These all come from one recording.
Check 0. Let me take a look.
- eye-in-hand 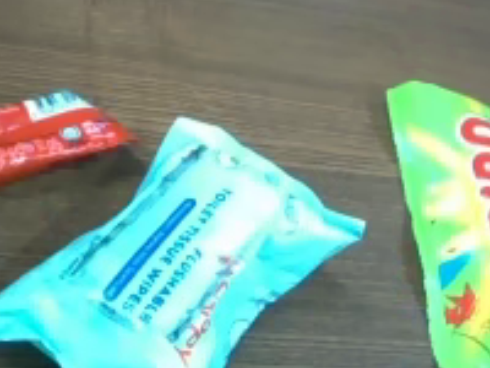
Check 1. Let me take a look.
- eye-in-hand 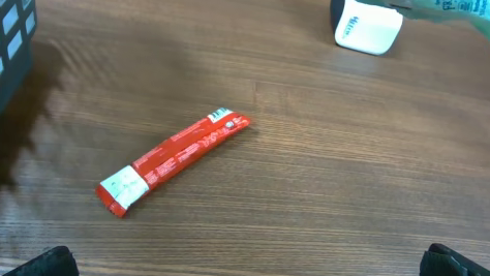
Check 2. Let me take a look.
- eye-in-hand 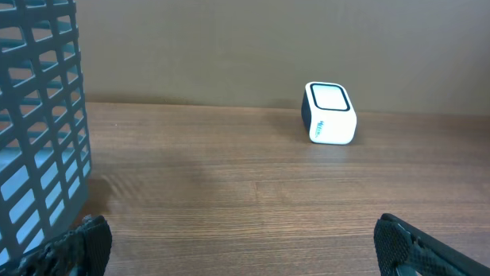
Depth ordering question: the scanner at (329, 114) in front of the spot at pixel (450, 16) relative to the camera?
Yes

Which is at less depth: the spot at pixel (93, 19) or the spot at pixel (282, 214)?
The spot at pixel (282, 214)

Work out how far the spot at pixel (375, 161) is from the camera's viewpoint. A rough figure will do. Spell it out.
Forty-seven centimetres

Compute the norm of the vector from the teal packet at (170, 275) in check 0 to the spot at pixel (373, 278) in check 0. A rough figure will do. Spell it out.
Eleven centimetres

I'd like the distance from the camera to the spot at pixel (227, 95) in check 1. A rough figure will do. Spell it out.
Thirty-seven centimetres

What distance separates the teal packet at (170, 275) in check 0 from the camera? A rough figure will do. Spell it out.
Twenty-six centimetres

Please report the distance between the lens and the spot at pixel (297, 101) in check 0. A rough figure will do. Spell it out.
Thirty-nine centimetres

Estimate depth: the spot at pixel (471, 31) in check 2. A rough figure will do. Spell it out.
Fifty-nine centimetres

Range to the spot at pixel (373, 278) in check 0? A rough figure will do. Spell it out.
Thirty-four centimetres

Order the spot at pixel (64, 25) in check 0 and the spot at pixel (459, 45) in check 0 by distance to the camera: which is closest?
The spot at pixel (64, 25) in check 0

